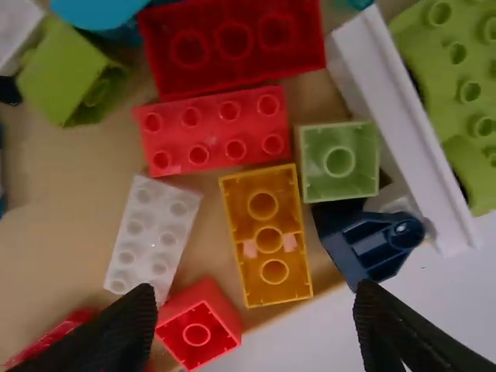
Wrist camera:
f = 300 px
**If you covered the right half of this photo with your hand, would most of the light green block at pixel (339, 163) still be visible?**
no

**If a detector's box slid from the white brick at pixel (151, 236) onto the light green block at pixel (339, 163) by mistake, did it slide right or left?**
right

**In a selfie-style mirrored version of this photo, is the white brick at pixel (151, 236) on the right side?**
yes

